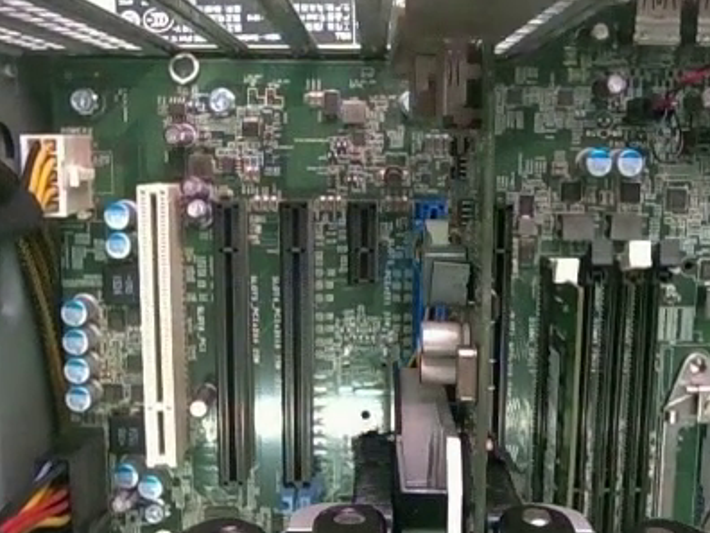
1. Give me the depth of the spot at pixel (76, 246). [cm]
22.2
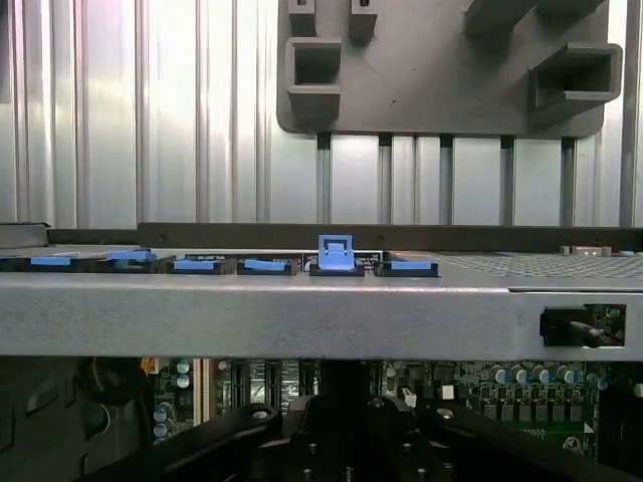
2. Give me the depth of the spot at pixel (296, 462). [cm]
8.0
